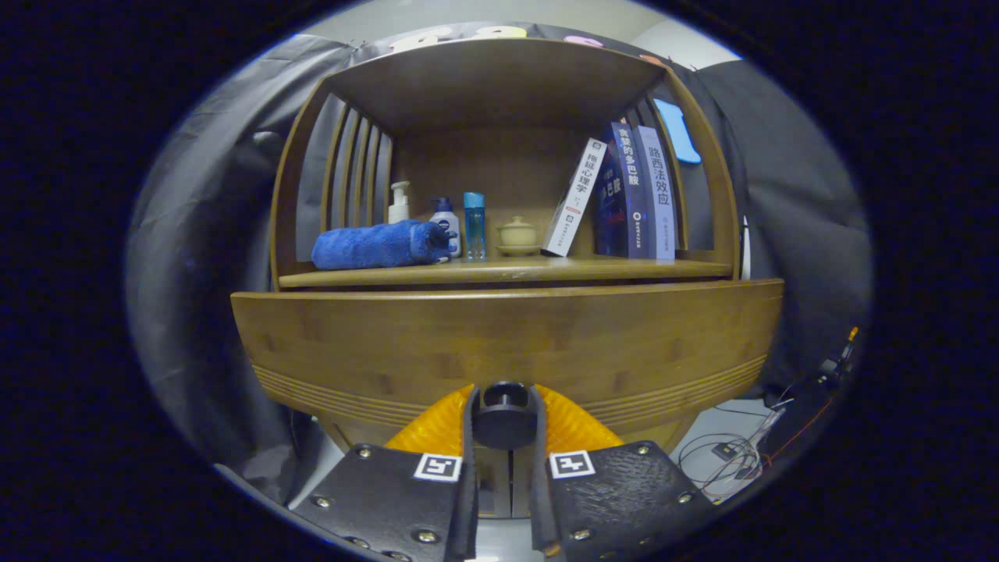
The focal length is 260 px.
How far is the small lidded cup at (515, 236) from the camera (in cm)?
47.9
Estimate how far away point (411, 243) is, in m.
0.278
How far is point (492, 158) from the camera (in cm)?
52.3
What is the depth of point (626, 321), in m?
0.151
